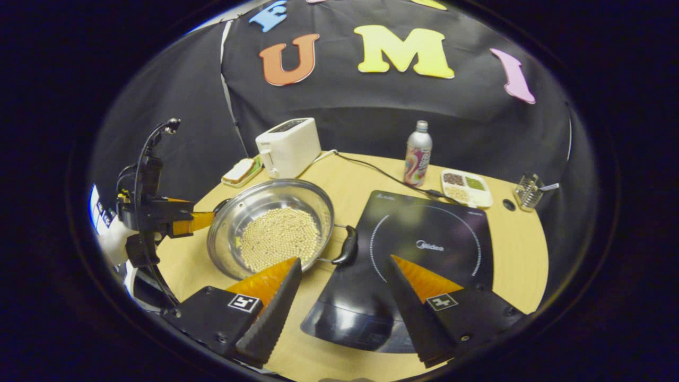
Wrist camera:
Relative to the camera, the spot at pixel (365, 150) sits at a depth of 69.8 centimetres.
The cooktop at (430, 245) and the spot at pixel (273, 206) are 33.9 centimetres apart.
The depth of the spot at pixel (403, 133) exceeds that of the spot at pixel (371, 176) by 7.9 centimetres.
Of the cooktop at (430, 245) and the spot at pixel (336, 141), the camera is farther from the spot at pixel (336, 141).
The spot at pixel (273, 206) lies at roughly 37.6 centimetres from the camera.
